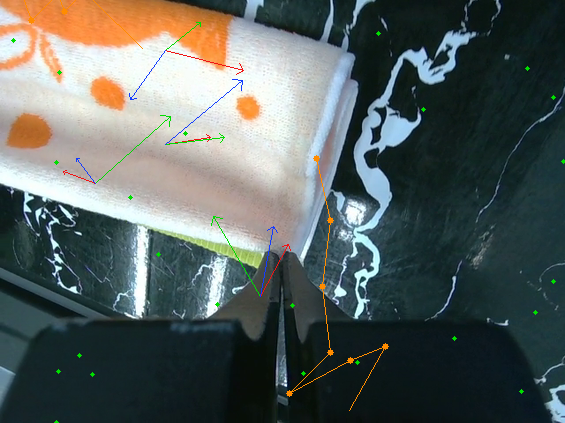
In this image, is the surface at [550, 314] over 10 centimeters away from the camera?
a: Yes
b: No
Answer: a
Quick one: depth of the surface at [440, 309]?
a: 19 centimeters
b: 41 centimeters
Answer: a
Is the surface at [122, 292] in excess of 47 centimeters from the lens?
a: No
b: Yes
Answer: a
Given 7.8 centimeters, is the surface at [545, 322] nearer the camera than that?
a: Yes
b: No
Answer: b
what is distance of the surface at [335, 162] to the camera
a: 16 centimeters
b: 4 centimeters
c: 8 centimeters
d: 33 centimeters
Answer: a
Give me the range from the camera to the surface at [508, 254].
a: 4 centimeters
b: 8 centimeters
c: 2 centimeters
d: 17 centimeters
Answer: d
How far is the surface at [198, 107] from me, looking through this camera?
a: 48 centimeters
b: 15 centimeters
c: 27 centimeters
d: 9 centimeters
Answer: b
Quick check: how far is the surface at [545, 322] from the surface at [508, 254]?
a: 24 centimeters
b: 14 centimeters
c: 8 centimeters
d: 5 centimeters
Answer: d
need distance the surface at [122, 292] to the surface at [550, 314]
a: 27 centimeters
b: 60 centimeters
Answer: a
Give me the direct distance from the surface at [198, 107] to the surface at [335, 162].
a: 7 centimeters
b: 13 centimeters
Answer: a
